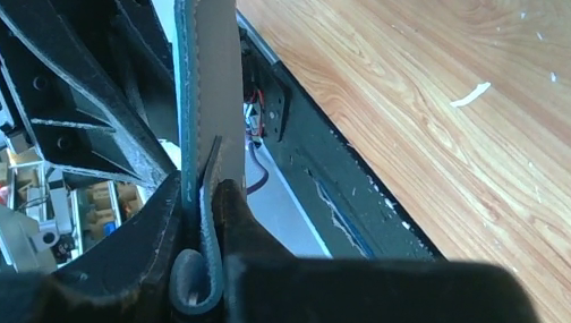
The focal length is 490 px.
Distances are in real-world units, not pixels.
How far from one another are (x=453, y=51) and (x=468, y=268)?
28.8cm

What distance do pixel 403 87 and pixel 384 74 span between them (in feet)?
0.078

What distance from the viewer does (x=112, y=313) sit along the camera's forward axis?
45mm

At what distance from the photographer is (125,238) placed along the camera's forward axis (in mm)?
91

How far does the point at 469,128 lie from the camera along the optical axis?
304 mm

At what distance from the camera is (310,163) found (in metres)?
0.510

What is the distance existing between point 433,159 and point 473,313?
31.6 centimetres

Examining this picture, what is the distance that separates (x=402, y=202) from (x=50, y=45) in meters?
0.281

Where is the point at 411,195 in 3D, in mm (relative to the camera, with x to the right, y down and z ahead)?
(89, 24, 368)

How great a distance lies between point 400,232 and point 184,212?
305 mm

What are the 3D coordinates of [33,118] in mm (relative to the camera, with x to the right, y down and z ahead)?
(-108, -18, 195)

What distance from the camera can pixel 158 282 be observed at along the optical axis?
2.76 inches

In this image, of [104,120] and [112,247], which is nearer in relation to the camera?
[112,247]

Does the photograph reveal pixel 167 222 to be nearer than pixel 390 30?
Yes

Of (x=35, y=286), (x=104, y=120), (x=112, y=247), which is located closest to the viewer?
(x=35, y=286)

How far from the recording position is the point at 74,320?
41mm

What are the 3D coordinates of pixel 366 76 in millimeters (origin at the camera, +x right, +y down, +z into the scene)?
(63, -68, 392)

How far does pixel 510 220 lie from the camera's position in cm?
29.0

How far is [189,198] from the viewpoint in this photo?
0.382ft

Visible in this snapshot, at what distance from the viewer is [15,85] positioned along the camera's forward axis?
18.7cm

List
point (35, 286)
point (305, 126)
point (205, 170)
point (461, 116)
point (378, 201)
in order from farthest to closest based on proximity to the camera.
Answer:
point (305, 126)
point (378, 201)
point (461, 116)
point (205, 170)
point (35, 286)

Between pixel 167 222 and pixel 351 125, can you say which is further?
pixel 351 125
